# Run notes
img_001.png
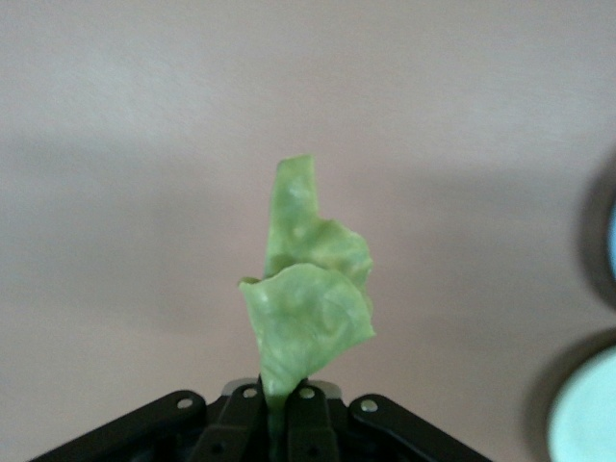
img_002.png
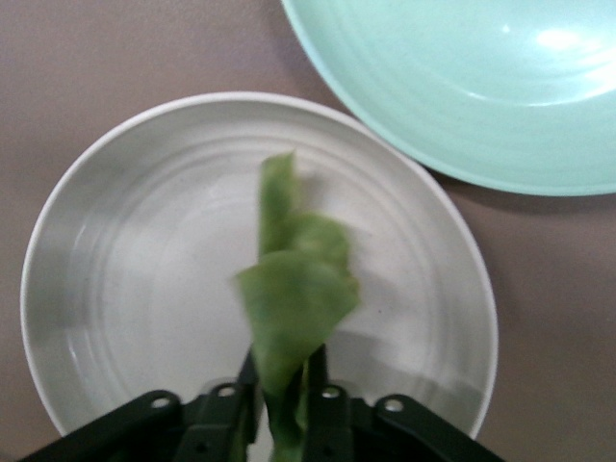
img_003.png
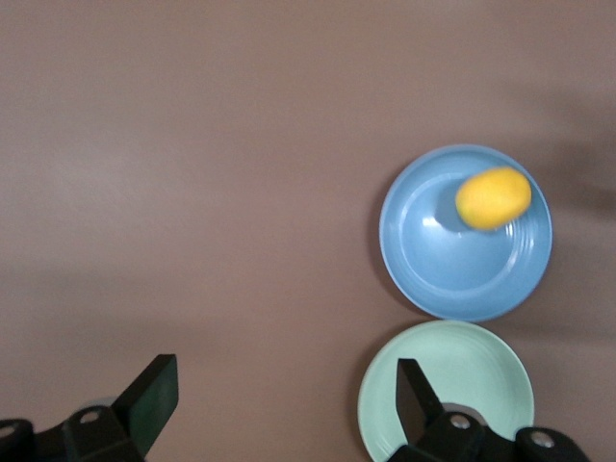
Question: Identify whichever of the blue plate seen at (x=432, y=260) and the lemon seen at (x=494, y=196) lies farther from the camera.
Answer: The blue plate

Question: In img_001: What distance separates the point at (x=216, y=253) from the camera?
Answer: 13.0 inches

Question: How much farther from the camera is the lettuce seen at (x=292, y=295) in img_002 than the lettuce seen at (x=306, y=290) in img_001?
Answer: 0.9 inches

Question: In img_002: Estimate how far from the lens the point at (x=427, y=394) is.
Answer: 6.3 inches

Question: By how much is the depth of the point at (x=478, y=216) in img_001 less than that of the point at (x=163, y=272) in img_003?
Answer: 4.4 inches

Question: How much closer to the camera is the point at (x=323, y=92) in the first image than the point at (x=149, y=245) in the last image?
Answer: 5.2 inches

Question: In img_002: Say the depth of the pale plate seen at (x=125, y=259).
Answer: 6.6 inches

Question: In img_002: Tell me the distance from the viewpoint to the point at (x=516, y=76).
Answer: 5.0 inches

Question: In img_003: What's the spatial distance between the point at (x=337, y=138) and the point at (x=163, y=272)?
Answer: 10.1 inches

